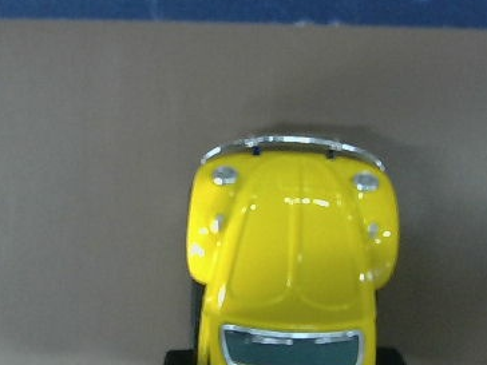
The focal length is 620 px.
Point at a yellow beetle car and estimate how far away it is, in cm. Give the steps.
Pixel: (292, 284)
Edge pixels: (198, 309), (376, 309)
Size in pixels = 376 − 198 = 178 px
True size ≈ 3.7 cm
Distance = focal length × true size ÷ size in pixels = 620 × 3.7 ÷ 178 = 12.9 cm
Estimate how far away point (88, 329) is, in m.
0.168
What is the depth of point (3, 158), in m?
0.161
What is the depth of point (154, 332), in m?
0.168
